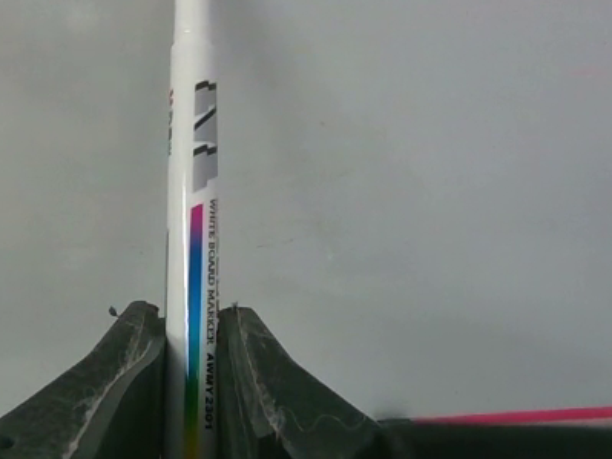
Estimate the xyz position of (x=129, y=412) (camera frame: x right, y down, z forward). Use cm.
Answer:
(-2.3, 2.3, 8.3)

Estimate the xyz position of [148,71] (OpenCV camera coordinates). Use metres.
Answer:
(-0.043, -0.043, 0.178)

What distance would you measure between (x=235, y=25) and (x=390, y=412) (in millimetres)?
162

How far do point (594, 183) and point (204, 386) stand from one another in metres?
0.137

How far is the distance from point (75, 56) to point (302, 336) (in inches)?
4.87

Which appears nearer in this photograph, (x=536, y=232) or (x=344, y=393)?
(x=536, y=232)

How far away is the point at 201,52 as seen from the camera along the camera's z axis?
0.139 meters

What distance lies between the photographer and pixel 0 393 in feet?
0.847

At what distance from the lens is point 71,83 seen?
18.0 centimetres

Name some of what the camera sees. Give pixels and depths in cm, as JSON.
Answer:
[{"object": "white marker", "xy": [192, 178], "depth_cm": 13.0}]

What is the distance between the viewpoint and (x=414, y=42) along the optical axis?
0.176m

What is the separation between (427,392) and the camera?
0.257 meters

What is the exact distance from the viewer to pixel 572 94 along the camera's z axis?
186mm

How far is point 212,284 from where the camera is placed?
0.414 ft

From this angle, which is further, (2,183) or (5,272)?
(5,272)

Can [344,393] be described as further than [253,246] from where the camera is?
Yes

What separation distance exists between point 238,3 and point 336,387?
14.9 centimetres

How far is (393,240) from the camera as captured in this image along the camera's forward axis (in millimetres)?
215
